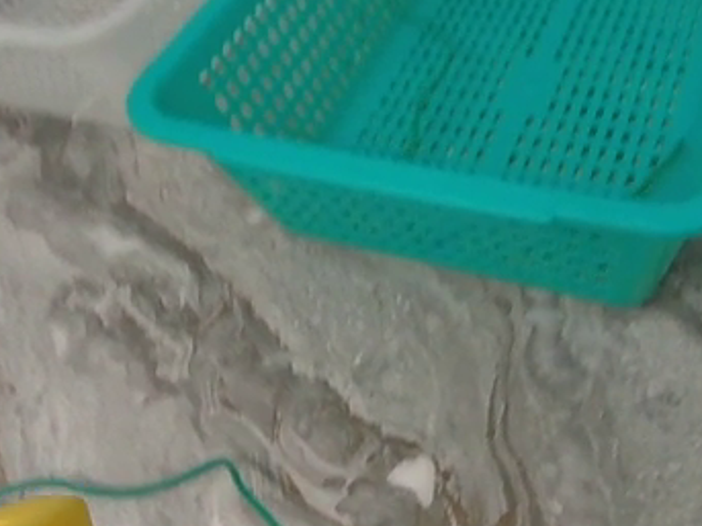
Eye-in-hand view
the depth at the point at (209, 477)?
351 mm.

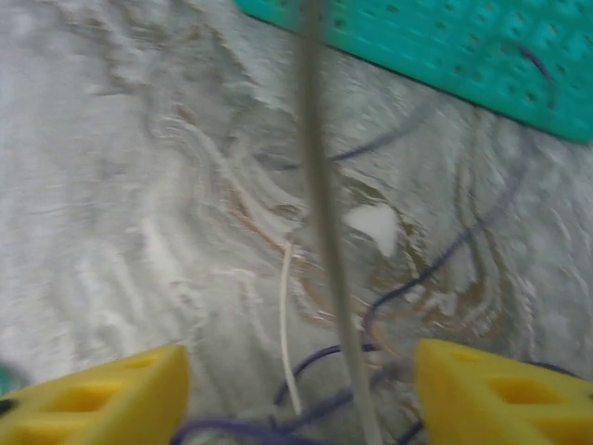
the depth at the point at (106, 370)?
77 mm.

